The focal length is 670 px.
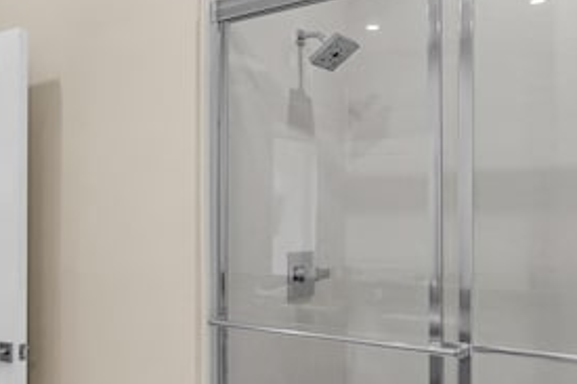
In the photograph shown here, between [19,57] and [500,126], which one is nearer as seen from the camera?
[500,126]

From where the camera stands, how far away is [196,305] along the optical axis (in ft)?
6.38

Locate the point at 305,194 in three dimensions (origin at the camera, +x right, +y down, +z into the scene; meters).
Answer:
(0.05, 0.01, 1.96)

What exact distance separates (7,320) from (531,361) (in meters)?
1.62

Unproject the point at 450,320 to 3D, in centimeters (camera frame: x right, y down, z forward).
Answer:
(40, 32, 169)

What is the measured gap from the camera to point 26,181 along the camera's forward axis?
2.21 meters

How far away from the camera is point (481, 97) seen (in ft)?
5.47

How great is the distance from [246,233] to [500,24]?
0.91 meters

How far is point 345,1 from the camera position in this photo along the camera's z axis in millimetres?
1868

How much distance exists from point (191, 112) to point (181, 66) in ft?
0.49

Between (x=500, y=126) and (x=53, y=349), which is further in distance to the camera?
(x=53, y=349)

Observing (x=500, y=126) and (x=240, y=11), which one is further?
(x=240, y=11)

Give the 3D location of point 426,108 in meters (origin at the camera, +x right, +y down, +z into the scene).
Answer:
(0.35, -0.21, 1.74)

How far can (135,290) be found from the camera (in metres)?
2.08

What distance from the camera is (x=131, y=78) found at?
2119 millimetres

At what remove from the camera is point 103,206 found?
2.17 metres

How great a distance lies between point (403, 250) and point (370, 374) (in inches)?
15.7

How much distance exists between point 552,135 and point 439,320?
0.53 m

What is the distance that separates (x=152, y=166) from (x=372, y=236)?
0.72 meters

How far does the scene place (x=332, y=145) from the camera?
6.25 ft

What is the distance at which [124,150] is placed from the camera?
2123 mm
